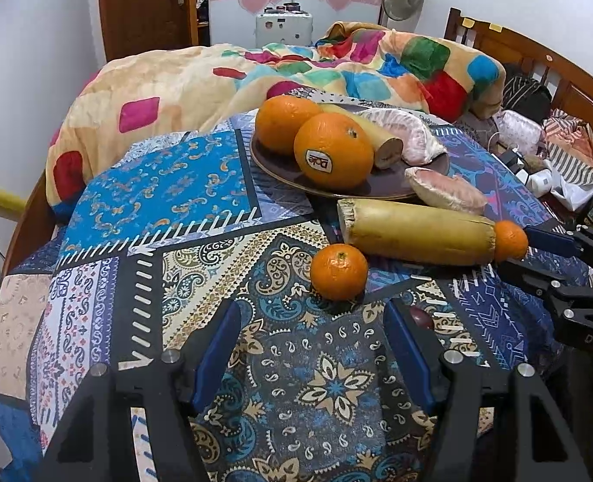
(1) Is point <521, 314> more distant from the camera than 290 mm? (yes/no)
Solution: No.
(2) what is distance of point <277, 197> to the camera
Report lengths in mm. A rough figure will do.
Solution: ~216 mm.
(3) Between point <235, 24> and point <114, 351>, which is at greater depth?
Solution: Point <235, 24>.
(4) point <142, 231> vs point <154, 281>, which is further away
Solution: Point <142, 231>.
